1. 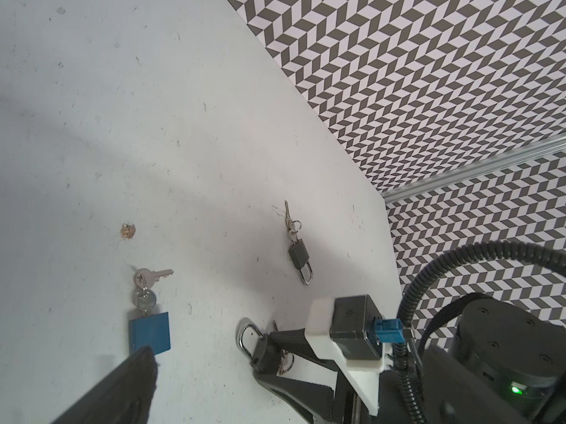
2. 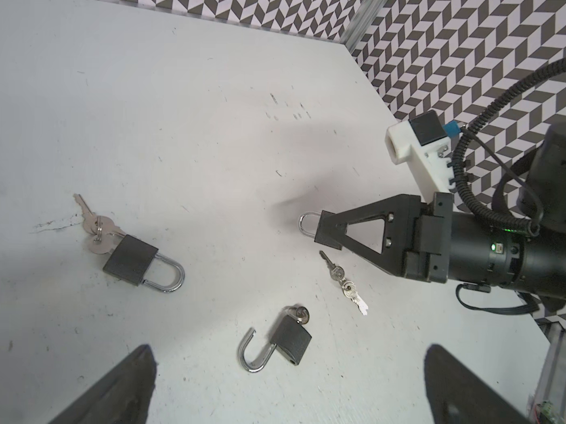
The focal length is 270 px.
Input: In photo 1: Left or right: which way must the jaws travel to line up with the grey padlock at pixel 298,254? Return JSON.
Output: {"value": "right"}
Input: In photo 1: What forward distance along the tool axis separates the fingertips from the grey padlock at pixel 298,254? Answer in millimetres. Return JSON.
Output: {"value_mm": 242}
